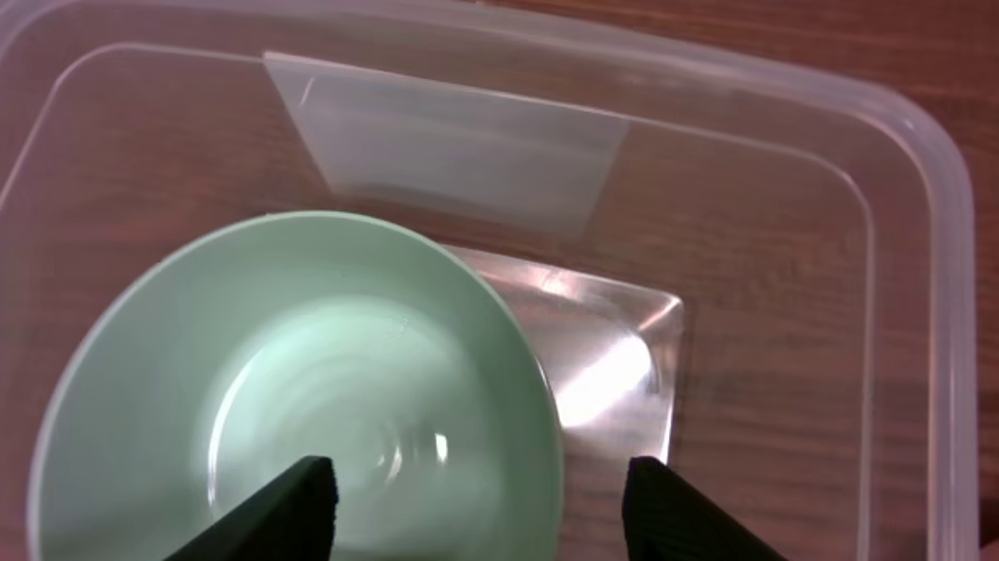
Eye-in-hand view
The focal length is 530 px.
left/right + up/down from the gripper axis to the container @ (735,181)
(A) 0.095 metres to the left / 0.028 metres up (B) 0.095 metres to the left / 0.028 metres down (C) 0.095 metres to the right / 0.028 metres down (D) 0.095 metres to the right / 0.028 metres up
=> D
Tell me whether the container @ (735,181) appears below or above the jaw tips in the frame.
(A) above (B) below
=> A
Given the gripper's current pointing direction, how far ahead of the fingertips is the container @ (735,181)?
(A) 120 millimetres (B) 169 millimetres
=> A
